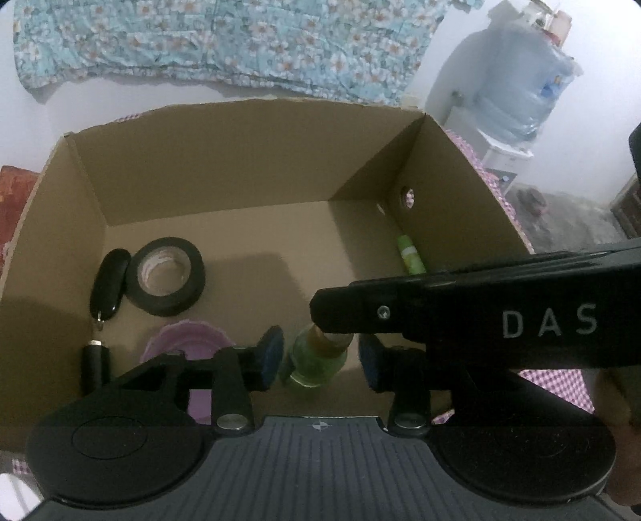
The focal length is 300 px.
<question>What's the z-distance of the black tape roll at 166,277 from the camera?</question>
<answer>21.2 cm</answer>
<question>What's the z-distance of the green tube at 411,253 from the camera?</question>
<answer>25.7 cm</answer>
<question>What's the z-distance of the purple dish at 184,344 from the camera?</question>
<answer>18.2 cm</answer>
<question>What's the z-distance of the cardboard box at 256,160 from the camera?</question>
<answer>23.2 cm</answer>
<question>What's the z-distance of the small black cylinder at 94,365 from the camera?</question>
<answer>15.3 cm</answer>
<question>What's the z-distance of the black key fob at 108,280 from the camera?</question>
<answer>19.2 cm</answer>
